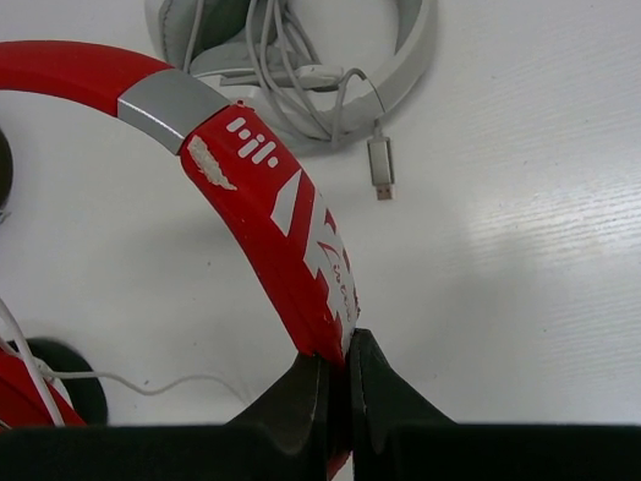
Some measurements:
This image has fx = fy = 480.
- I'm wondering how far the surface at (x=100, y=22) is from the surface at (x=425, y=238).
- 15.0 in.
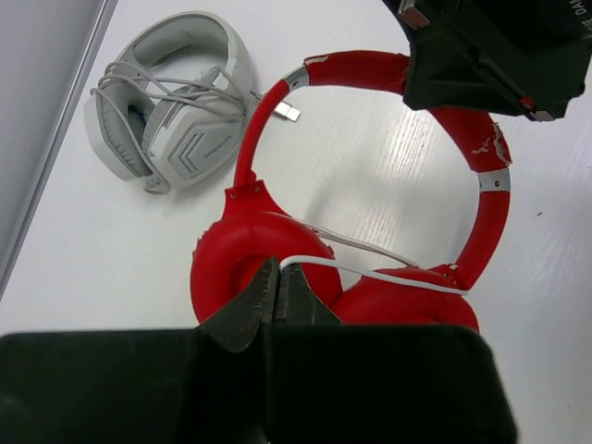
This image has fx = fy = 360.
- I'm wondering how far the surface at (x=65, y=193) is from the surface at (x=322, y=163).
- 14.1 in.
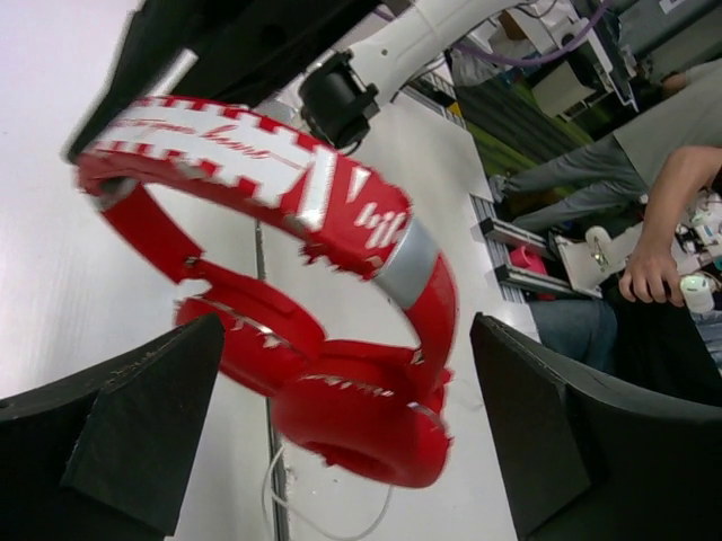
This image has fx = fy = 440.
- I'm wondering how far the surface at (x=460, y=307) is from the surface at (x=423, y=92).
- 21.8 in.
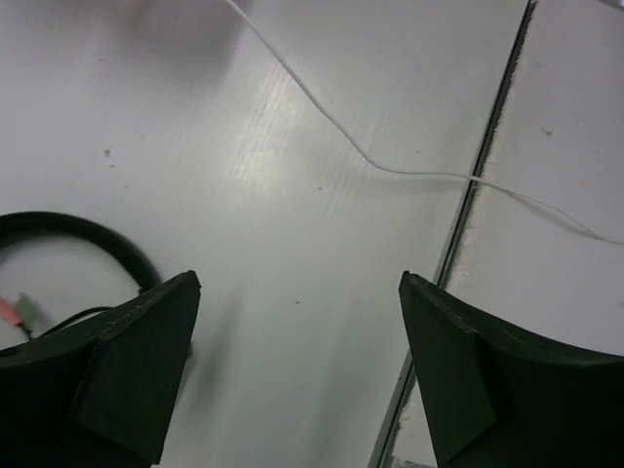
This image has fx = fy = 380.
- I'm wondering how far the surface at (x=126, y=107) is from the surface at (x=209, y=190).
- 3.4 in.
